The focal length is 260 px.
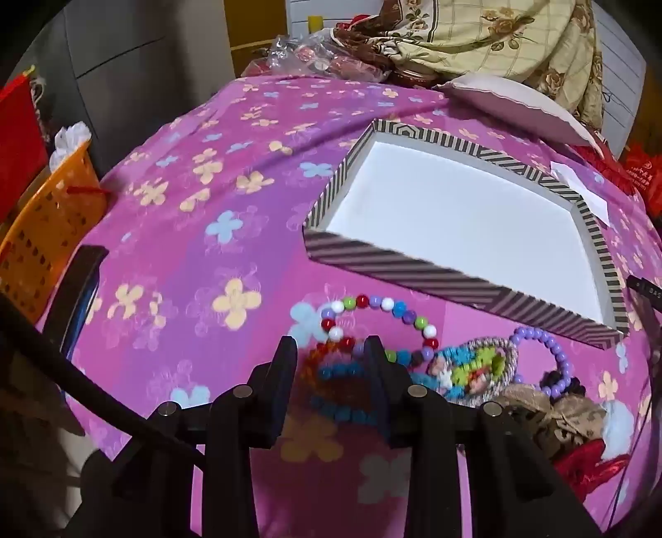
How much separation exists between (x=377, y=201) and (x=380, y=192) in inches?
0.61

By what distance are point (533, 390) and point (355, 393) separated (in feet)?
0.396

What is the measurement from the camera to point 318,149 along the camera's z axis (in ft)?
1.009

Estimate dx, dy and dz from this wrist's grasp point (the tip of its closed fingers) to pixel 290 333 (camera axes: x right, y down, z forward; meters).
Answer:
(-0.028, 0.004, 0.041)

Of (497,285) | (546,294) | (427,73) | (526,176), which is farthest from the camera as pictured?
(427,73)

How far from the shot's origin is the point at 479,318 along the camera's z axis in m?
0.172

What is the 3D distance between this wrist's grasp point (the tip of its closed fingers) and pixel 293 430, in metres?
0.063

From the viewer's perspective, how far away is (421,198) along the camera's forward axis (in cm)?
24.5

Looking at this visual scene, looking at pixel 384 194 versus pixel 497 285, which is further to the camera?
pixel 384 194

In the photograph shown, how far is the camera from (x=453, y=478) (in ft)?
0.132

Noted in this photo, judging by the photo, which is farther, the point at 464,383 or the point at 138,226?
the point at 138,226

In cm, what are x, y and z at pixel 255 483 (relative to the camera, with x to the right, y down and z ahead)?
(-4.7, 12.7, 11.3)

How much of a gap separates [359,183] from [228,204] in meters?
0.142

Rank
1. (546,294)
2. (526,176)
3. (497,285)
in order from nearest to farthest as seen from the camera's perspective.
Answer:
(497,285), (546,294), (526,176)

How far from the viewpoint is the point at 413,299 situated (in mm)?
184

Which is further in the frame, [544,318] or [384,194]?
[384,194]

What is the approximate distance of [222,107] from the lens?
451mm

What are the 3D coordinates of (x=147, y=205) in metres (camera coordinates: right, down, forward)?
(-0.234, -0.092, 0.252)

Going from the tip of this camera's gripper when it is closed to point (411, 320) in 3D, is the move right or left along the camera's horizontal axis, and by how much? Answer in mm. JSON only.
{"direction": "right", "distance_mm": 56}

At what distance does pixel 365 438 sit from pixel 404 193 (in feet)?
0.743

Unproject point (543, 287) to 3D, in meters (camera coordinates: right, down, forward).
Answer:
(0.204, 0.009, 0.183)

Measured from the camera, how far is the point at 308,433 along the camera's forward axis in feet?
0.438

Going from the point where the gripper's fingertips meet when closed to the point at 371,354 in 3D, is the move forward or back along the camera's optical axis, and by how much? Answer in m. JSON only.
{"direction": "back", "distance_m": 0.026}

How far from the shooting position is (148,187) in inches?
11.57

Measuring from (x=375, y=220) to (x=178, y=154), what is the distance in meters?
0.361

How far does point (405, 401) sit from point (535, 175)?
358mm

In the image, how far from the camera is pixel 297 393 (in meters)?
0.148
